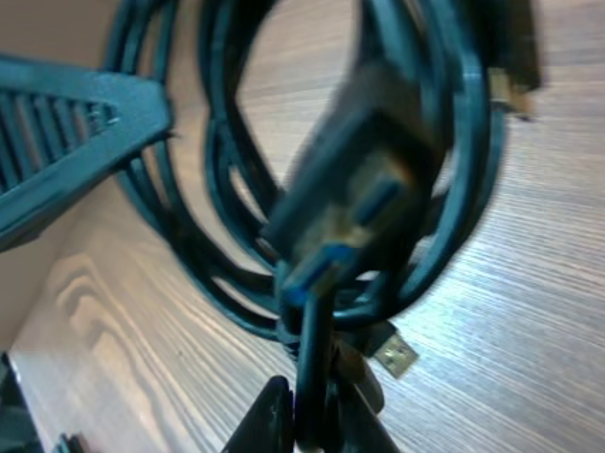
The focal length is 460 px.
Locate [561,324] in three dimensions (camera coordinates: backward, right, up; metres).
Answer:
(-0.254, 0.147, -0.056)

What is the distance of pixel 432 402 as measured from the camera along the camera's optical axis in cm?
28.7

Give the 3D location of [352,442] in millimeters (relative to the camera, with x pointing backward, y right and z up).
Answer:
(-65, 7, -31)

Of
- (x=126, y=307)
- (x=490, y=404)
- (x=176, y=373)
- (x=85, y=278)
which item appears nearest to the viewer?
(x=490, y=404)

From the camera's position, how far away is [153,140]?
0.141m

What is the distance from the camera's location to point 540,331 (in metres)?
0.260

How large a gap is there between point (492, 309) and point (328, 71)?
1.092ft

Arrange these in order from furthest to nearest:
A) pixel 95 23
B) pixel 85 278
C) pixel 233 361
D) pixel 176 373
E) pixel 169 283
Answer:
pixel 95 23
pixel 85 278
pixel 169 283
pixel 176 373
pixel 233 361

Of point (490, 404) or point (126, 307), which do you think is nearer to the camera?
point (490, 404)

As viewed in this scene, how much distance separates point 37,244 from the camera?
86.9 cm

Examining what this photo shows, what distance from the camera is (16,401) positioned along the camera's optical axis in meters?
2.129

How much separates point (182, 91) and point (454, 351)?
65.8 cm

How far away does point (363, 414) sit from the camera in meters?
0.073

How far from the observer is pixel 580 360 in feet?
0.791

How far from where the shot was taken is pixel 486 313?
0.286 metres

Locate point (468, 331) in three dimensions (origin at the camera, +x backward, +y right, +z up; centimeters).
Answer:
(-29.0, 10.6, -6.7)

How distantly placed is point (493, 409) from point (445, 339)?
0.169ft

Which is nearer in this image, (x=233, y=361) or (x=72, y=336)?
(x=233, y=361)

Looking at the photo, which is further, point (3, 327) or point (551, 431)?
point (3, 327)

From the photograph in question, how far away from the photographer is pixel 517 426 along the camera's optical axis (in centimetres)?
24.9

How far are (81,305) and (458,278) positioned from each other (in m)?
0.619

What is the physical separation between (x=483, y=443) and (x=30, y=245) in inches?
34.05

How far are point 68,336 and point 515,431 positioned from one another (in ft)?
2.179
